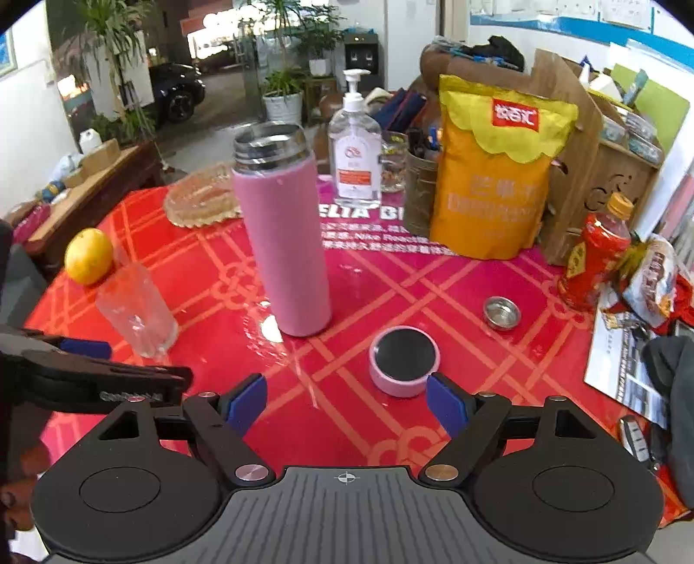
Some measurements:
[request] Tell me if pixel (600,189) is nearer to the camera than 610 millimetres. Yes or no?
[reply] Yes.
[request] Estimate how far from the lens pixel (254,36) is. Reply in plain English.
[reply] From where the picture was taken, pixel (254,36) is about 2463 millimetres away.
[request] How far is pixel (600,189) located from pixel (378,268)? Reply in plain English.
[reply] The 3D distance between pixel (600,189) and pixel (378,268) comes to 331 millimetres.
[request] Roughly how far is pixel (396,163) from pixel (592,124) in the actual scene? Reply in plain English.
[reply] As the crow flies, pixel (396,163) to pixel (592,124) is 325 millimetres.
